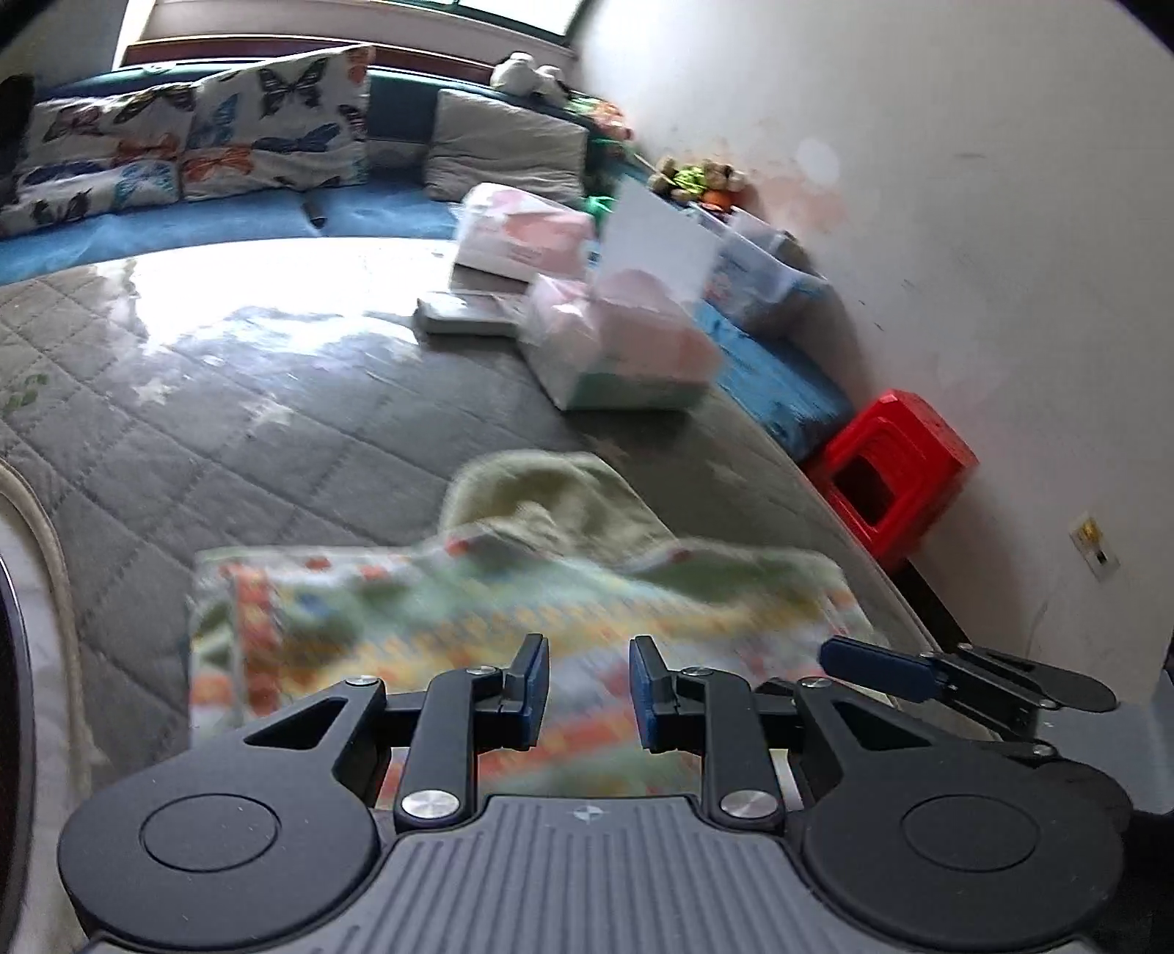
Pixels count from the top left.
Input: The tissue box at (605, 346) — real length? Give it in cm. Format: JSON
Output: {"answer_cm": 12.8}
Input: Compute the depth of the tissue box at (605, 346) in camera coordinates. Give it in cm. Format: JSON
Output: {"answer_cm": 30.8}
